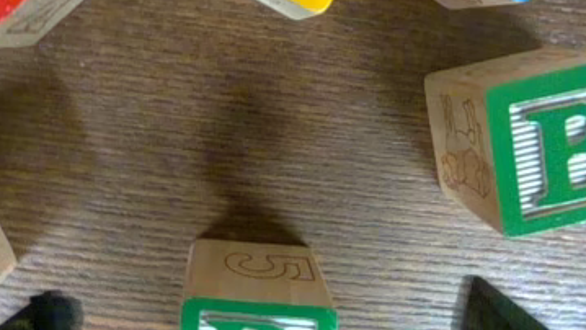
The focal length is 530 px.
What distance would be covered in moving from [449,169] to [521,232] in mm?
23

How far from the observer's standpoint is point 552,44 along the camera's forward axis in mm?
128

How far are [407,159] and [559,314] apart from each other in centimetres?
5.9

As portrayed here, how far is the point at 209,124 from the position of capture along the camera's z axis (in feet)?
0.406

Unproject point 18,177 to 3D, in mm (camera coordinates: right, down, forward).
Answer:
(-66, 3, 122)

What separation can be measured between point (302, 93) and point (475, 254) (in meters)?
0.060

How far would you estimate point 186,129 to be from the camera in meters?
0.123

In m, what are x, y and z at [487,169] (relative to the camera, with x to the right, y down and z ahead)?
(0.036, 0.001, 0.104)

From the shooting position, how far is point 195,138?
12.4cm

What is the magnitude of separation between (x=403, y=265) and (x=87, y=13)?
0.097m

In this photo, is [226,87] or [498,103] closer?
[498,103]

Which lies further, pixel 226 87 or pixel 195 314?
pixel 226 87

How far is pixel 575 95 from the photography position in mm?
100

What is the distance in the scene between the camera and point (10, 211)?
4.85 inches

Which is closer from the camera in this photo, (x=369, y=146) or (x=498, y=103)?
(x=498, y=103)

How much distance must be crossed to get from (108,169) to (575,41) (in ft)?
0.376

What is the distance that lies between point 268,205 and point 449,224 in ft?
0.149

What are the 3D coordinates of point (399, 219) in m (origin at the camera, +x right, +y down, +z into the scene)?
(0.026, 0.013, 0.135)

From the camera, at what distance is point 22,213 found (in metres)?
0.124

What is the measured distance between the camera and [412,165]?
5.18 inches

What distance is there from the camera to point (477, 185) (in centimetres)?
11.0
